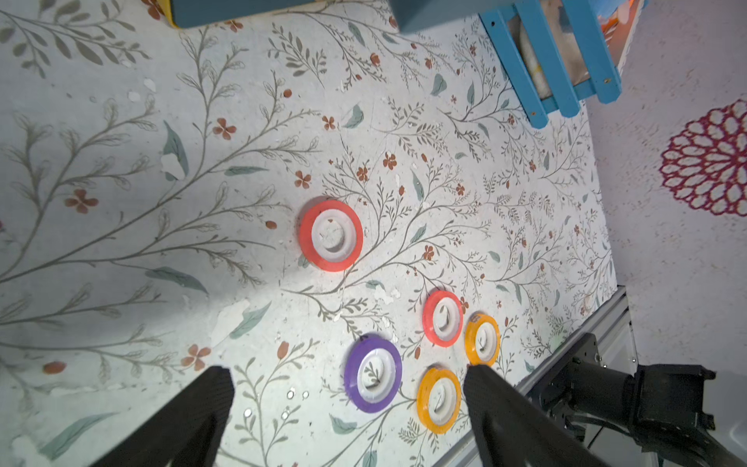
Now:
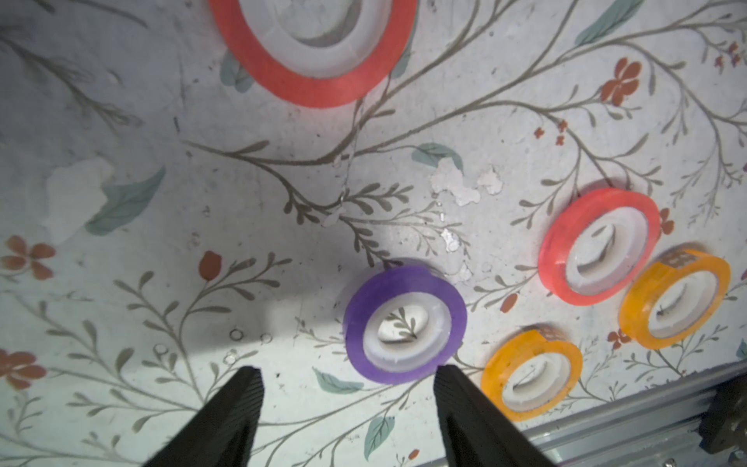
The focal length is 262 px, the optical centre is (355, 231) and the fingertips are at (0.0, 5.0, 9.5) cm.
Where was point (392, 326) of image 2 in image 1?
[367, 375]
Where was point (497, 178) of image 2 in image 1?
[398, 291]
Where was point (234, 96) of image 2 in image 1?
[302, 269]
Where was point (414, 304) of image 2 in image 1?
[376, 358]
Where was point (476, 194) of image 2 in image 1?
[392, 299]
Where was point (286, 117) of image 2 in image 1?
[320, 275]
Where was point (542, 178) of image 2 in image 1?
[414, 289]
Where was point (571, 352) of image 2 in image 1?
[453, 377]
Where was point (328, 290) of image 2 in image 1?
[336, 356]
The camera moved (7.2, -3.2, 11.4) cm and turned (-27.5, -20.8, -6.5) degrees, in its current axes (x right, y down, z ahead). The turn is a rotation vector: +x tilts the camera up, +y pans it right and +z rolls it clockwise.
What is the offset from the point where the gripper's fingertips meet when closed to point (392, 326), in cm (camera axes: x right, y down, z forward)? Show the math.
Same point in image 1: (367, 375)
Lens distortion: small, but non-square pixels can throw off triangulation
Depth ≈ 11.5 cm
Right of the camera ≈ 1.6 cm
Down from the camera ≈ 3.9 cm
Offset = (right, down, depth) - fingertips = (1.6, 3.9, 11.5) - (0.0, 5.0, 9.5) = (1.6, -1.1, 2.0) cm
Between the fingers? no
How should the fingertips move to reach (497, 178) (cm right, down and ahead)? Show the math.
Same point in image 1: (398, 291)
Lens distortion: small, but non-square pixels can throw off triangulation
Depth ≈ 10.1 cm
Right of the camera = (x - centre x) · depth / focal length = (497 - 355) · 10.1 / 262 = 5.5 cm
Down from the camera = (y - centre y) · depth / focal length = (178 - 231) · 10.1 / 262 = -2.0 cm
Offset = (right, down, depth) - fingertips = (5.5, -2.0, 10.1) - (0.0, 5.0, 9.5) = (5.5, -7.0, 0.6) cm
Between the fingers? no
